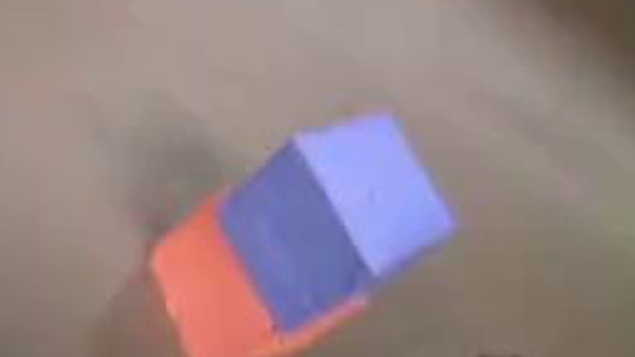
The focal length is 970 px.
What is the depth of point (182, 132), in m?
0.501
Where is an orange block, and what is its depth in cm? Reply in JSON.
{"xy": [222, 318], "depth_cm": 40.9}
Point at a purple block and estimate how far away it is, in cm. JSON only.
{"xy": [341, 207], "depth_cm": 35.7}
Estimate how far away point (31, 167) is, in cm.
43.6
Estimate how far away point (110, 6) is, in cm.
52.3
